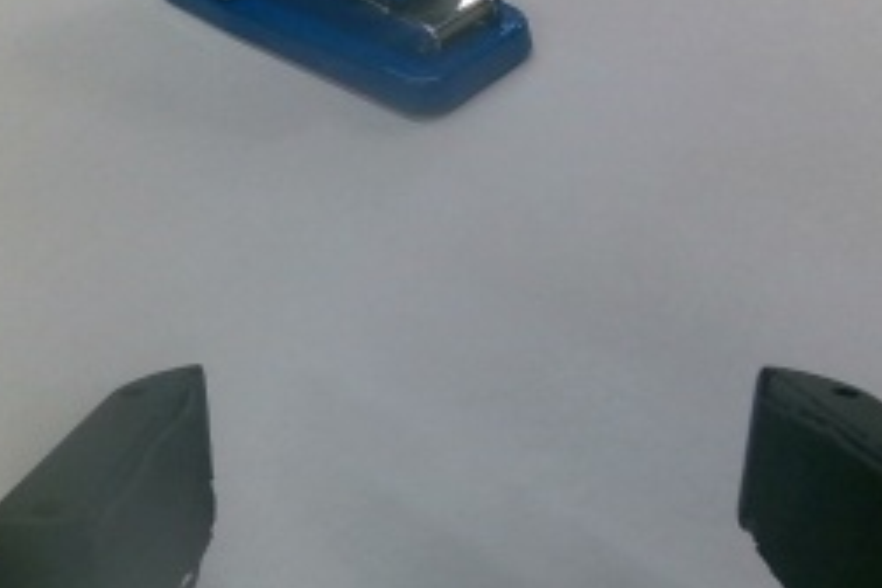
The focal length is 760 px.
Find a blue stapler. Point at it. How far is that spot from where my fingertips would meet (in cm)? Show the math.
Where the fingertips would meet: pixel (468, 407), depth ≈ 11.2 cm
Blue stapler: pixel (362, 8), depth ≈ 21.4 cm
Ahead = object depth - fingertip depth = 21.4 - 11.2 = 10.2 cm
Right of the fingertips ≈ -2.2 cm
Down from the fingertips ≈ -10.7 cm
Total distance = √(ahead² + right² + down²) = √(10.2² + (-2.2)² + (-10.7)²) = 14.9 cm
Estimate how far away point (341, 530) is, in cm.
13.8
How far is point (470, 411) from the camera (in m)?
0.15
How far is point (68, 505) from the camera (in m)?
0.07
